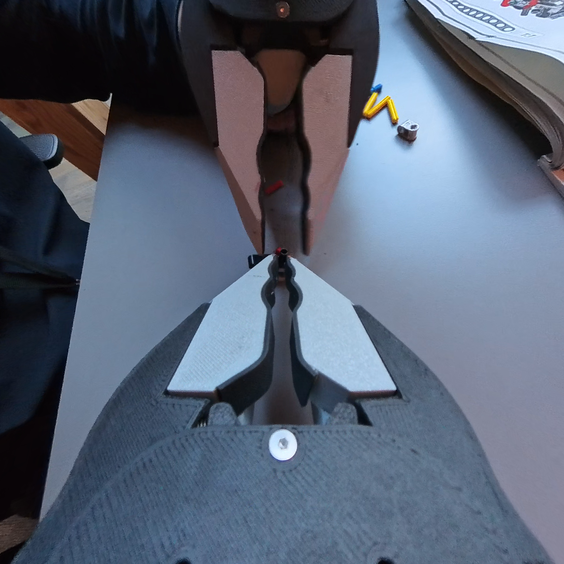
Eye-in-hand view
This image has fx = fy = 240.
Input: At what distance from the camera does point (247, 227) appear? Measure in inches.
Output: I'd say 5.7 in.
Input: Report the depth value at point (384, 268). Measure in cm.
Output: Somewhere near 15.3 cm.
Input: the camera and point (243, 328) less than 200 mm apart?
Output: Yes.
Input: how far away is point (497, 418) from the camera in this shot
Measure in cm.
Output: Estimated at 11.4 cm.
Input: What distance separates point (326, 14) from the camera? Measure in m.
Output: About 0.108 m from the camera.
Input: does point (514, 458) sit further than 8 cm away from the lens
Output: Yes.
